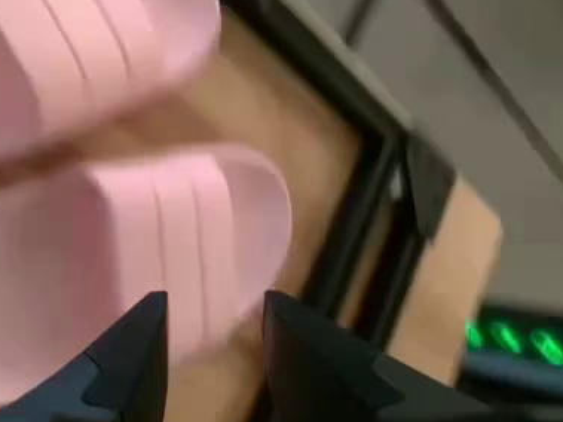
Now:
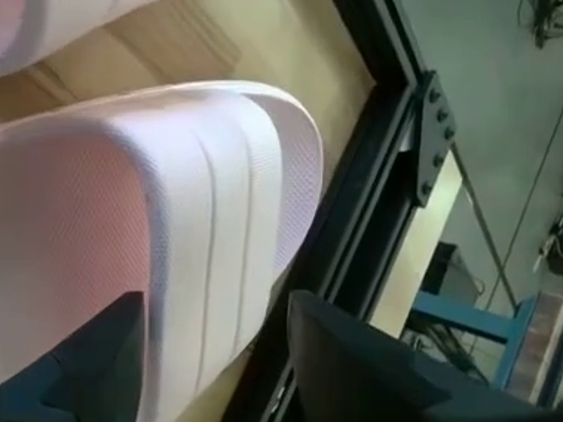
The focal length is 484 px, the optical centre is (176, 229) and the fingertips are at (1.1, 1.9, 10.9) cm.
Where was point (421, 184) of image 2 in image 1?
[422, 223]
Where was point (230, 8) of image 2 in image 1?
[211, 99]
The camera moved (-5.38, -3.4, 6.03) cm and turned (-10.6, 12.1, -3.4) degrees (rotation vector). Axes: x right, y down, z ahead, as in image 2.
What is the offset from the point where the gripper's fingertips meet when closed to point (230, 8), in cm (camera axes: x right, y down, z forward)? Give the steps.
Match in image 1: (211, 99)
Lens distortion: small
With the camera's turn undone = (211, 99) rotated by (10.6, -12.1, 3.4) degrees = (118, -5)
Shift in x = 118 − 230 = -112 px
Pixels from centre = 118 − 176 = -58 px
Depth = (focal length × move right − pixels from centre × move ahead) ÷ shift = (484 × (-5.38) − (-58) × 6.03) ÷ (-112) = (-2603.92 − (-349.74)) ÷ (-112) = -2254.18 ÷ (-112) = 20.1 cm
Right of the camera = (x − centre x) × depth ÷ focal length = (230 − 176) × 20.1 ÷ 484 = 2.2 cm
Down from the camera = (y − centre y) × depth ÷ focal length = (8 − 229) × 20.1 ÷ 484 = -9.2 cm
From the fingertips = (right, down, depth) − fingertips = (2.2, -9.2, 20.1) − (1.1, 1.9, 10.9) = (1.1, -11.1, 9.2) cm
Between the fingers? no
